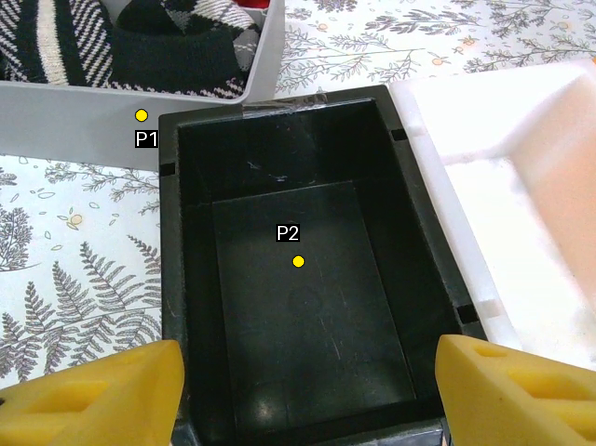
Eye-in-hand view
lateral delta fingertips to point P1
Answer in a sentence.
That's 3.6 in left.
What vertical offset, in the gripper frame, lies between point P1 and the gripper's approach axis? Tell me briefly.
A correction of 1.5 in up.
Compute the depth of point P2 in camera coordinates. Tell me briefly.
9.0 in or so.
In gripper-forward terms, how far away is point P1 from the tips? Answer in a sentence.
That'd be 5.4 in.
